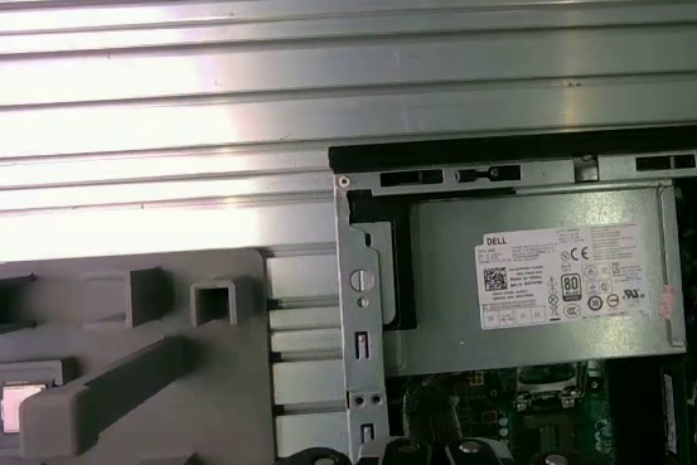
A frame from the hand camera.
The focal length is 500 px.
Query: What's the range from the camera to the white label at (564, 274)? (in m) No need to be exact.
Result: 0.22 meters
Query: Is the white label at (564, 274) small enough across to fit a 0.071 meters opening?
Result: yes
Query: If you measured the white label at (564, 274) with a tape, what would you get along its longest side? (in m) No need to be exact.
Result: 0.08 meters
